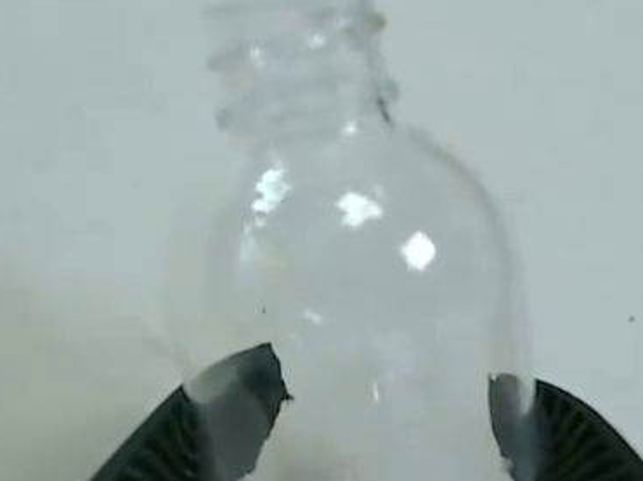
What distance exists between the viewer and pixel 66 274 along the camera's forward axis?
15.8 cm

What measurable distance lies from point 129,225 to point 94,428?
0.040 metres

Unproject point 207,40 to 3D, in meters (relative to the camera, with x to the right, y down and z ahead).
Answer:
(-0.025, -0.044, 0.179)

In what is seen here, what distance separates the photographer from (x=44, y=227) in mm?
161

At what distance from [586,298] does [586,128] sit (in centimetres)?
4.4

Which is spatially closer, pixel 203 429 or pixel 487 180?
pixel 203 429

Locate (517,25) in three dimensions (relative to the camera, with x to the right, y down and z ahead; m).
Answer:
(0.050, -0.055, 0.197)

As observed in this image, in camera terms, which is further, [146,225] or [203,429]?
[146,225]

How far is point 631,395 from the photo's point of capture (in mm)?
170

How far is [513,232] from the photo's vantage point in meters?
0.178

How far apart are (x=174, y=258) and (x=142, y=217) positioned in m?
0.012

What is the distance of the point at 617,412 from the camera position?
6.64 inches

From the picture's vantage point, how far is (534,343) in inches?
6.68

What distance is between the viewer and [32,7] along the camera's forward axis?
17.5cm

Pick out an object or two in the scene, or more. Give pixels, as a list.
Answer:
- capless bottle (359, 241)

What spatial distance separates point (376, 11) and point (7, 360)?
0.368 ft

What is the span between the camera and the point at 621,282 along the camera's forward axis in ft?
0.587
